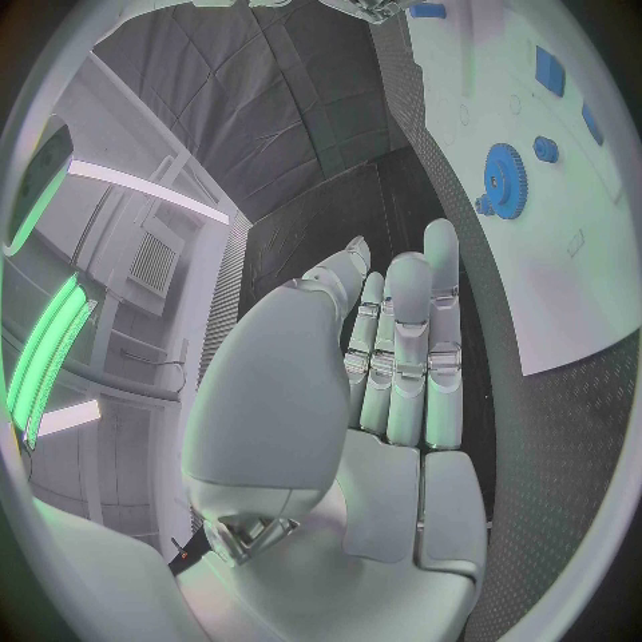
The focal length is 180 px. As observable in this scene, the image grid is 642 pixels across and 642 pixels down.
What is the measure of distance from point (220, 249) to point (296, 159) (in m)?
1.080

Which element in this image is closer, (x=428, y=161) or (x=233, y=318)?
(x=428, y=161)

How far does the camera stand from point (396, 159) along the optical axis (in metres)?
0.929

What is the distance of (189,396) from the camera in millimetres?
1360

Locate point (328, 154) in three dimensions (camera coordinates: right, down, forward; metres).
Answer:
(0.029, -0.902, 1.004)

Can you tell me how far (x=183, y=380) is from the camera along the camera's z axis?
1.401 meters

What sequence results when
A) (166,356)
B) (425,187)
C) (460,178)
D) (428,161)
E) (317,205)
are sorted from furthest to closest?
1. (166,356)
2. (317,205)
3. (425,187)
4. (428,161)
5. (460,178)

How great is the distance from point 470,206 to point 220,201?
2.610 m

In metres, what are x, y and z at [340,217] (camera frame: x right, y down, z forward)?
(0.095, -0.495, 0.978)

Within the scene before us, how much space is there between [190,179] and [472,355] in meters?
3.143

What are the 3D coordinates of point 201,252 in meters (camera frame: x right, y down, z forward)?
(-1.372, -0.642, 1.692)

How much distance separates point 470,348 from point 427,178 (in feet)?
2.539

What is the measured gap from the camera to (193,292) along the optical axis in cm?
158.9

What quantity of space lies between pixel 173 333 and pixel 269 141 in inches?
69.71

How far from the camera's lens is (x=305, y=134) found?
0.898 meters

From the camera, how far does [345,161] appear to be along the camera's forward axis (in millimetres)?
1041

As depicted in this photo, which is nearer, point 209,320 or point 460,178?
point 460,178

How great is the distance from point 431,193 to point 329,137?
2.233ft

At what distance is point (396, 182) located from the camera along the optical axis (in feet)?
2.889

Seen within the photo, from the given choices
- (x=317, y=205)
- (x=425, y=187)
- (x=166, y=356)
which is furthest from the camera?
(x=166, y=356)

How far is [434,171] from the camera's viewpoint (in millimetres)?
296

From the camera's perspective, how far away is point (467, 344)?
0.598 m

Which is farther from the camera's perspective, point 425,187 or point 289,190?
point 289,190
